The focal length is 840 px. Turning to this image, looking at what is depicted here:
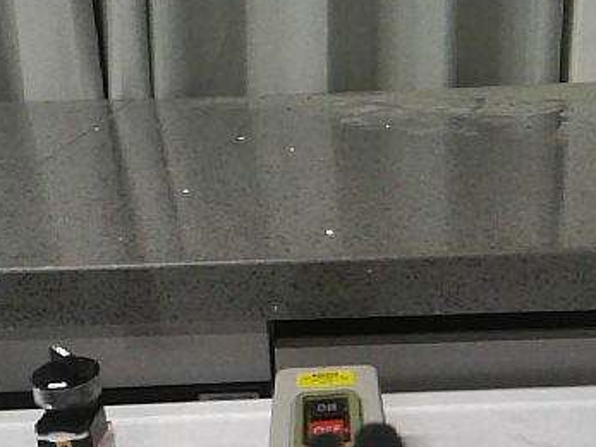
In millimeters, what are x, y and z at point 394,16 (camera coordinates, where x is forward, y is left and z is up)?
(1136, -128, 275)

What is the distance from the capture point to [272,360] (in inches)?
21.68

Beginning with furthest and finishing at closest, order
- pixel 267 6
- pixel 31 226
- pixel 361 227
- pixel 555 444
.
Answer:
pixel 267 6 > pixel 31 226 > pixel 361 227 > pixel 555 444

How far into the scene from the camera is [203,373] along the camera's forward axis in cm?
55.2

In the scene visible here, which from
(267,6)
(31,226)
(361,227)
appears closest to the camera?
(361,227)

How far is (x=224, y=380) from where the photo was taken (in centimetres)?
55.3

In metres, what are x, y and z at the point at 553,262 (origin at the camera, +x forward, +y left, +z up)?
(0.504, -0.155, -0.023)

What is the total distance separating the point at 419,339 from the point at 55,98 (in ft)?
2.404

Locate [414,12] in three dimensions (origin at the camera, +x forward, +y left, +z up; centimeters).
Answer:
(111.5, -15.3, 27.4)

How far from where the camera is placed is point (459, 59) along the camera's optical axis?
111.2 cm

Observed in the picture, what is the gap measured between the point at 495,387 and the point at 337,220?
156mm

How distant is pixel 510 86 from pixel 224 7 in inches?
15.32

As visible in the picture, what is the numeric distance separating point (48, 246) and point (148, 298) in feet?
0.275

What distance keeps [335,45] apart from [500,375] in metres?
0.660

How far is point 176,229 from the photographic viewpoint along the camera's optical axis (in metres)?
0.584

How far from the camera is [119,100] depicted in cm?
109.8

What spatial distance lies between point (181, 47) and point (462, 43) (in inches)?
14.28

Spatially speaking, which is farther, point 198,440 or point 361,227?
point 361,227

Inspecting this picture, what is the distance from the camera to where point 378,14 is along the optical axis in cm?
113.9

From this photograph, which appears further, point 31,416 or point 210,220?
point 210,220

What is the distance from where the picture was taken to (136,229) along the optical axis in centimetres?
58.8

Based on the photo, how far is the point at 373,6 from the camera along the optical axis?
113.3 cm

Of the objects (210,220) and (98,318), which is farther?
(210,220)
